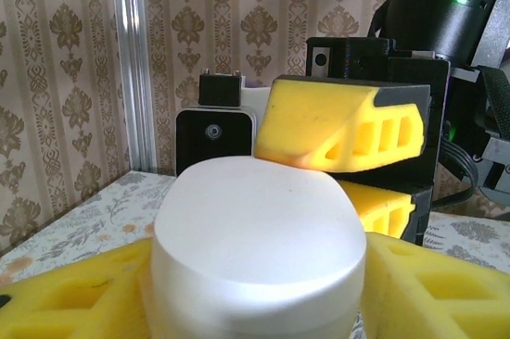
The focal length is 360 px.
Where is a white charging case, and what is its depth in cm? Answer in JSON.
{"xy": [259, 240], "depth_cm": 6.4}
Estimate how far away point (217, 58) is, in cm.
69.4
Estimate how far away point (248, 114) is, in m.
0.184
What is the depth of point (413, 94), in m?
0.121
